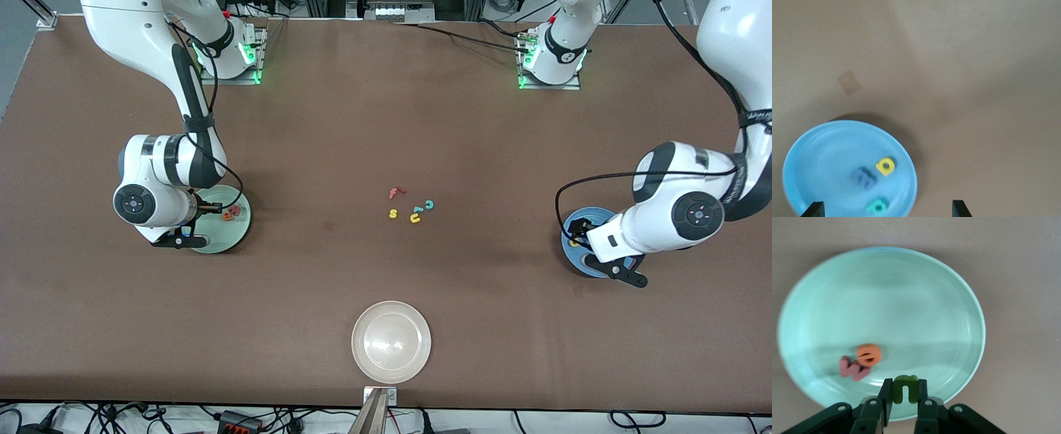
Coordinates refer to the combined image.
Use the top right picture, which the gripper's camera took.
The blue plate seen at [819, 165] is located 0.206 m from the end effector's fingertips.
